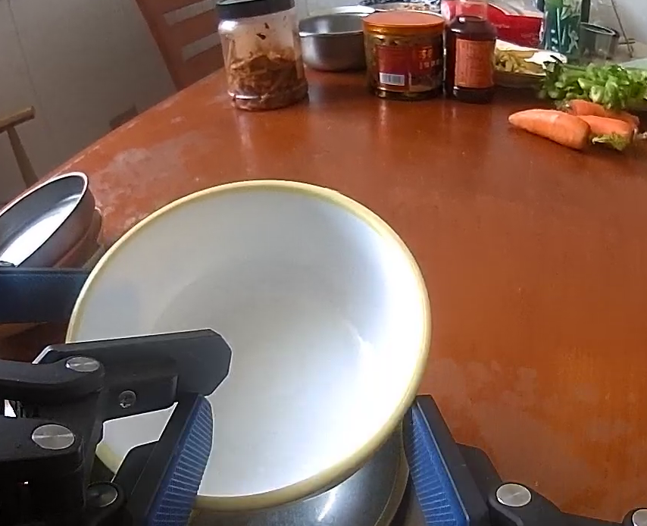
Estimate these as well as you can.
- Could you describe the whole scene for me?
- A black gripper with blue pads is holding a white bowl with a yellow rim over a shiny reddish-brown table. Toward the back of the table are jars, a dark bottle, metal bowls, carrots and some leafy greens. Part of a wooden chair and a pale wall can be seen beyond the table.
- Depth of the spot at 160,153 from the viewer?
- 476 mm.
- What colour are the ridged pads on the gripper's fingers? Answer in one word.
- Blue
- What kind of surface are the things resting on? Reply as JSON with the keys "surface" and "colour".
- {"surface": "table", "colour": "reddish brown"}
